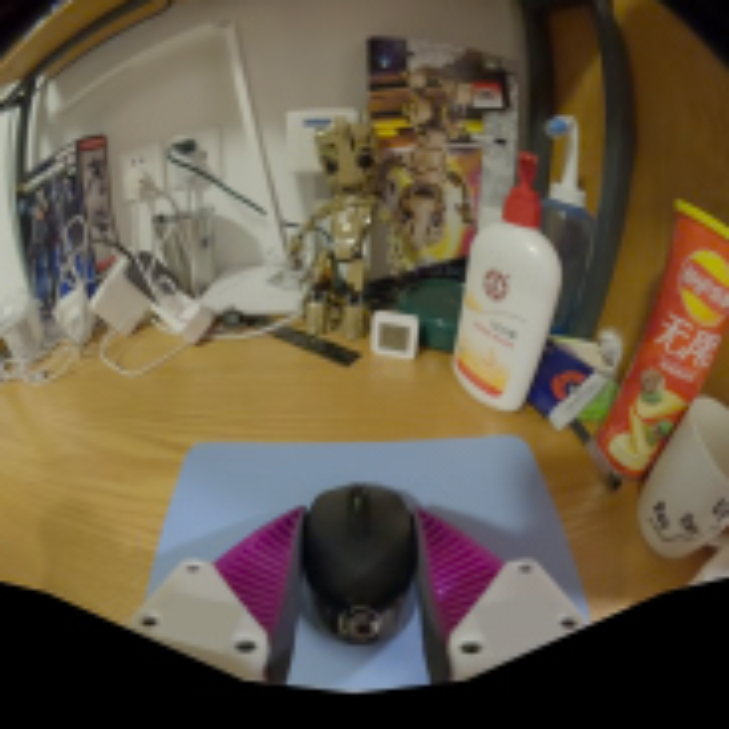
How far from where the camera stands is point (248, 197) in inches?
17.39

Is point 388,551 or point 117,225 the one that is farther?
point 117,225

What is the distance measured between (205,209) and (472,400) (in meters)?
0.413

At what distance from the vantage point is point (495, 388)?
0.268 metres

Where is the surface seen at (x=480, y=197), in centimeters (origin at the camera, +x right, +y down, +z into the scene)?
(14.9, -21.6, 39.6)

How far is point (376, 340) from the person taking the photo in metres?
0.342

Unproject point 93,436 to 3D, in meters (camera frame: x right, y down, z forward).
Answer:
(-0.250, 0.064, 0.243)

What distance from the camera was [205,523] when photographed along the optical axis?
18.9cm

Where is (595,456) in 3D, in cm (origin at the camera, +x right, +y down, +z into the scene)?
(19.1, 7.3, 23.3)

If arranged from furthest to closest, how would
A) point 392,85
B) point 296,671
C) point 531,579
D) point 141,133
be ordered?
1. point 141,133
2. point 392,85
3. point 296,671
4. point 531,579

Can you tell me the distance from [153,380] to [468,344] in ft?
1.004

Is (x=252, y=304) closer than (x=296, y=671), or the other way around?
(x=296, y=671)

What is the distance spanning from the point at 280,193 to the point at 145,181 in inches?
8.74

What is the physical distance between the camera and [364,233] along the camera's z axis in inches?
14.31

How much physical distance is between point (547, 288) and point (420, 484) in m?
0.158

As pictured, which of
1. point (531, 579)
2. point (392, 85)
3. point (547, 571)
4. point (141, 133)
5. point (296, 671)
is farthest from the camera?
point (141, 133)

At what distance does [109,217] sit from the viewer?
41.2 centimetres

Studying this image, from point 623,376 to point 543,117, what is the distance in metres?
0.354

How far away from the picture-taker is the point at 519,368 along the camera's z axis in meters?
0.249

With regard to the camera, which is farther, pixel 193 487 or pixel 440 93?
pixel 440 93

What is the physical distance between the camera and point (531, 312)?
22.1cm

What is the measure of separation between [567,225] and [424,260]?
201 mm

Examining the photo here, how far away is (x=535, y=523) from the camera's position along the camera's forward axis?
190mm
